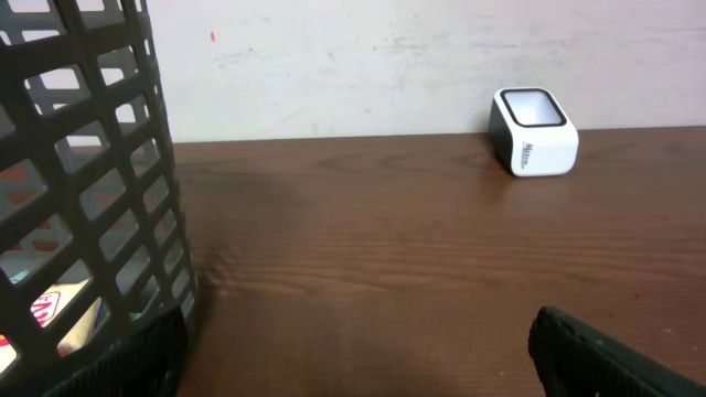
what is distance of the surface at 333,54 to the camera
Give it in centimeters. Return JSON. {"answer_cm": 55.0}
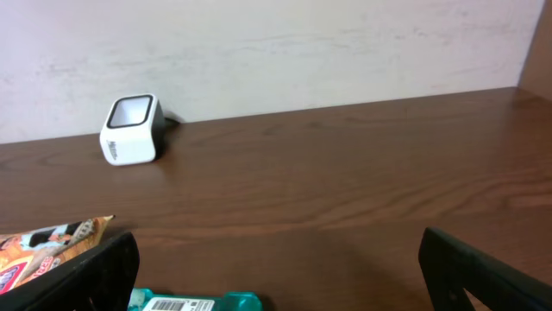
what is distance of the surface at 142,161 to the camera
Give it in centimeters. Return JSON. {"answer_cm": 48.4}
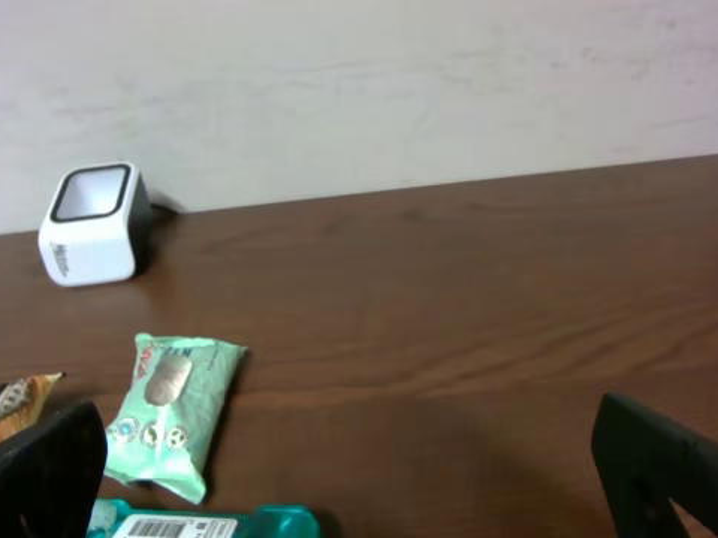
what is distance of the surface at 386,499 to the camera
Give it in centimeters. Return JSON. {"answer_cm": 26.0}
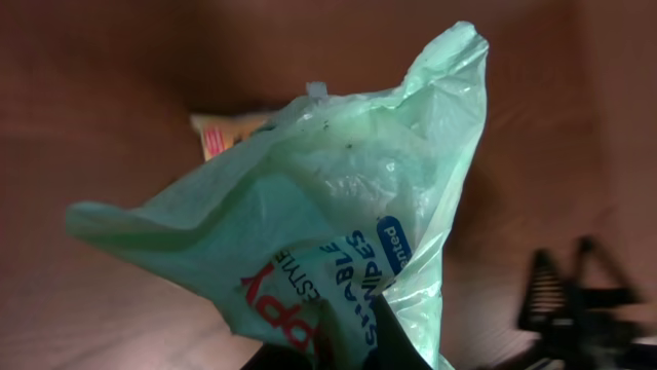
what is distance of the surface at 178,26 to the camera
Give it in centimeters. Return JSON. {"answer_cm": 35.7}
